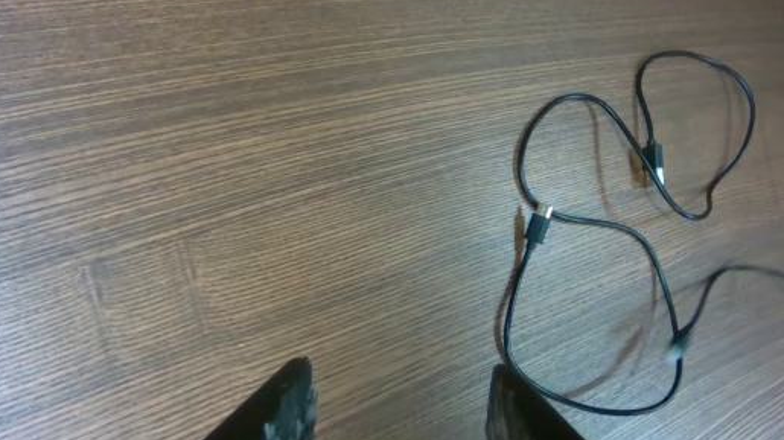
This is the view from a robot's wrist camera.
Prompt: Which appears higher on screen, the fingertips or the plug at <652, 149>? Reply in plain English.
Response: In the photo, the plug at <652, 149> appears higher than the fingertips.

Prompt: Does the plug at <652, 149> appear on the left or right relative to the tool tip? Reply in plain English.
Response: Right.

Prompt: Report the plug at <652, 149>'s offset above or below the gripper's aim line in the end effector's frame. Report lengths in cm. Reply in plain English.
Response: It's 4 cm down.

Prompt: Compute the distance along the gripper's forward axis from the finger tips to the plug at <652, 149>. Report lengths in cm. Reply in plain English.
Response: 25 cm or so.

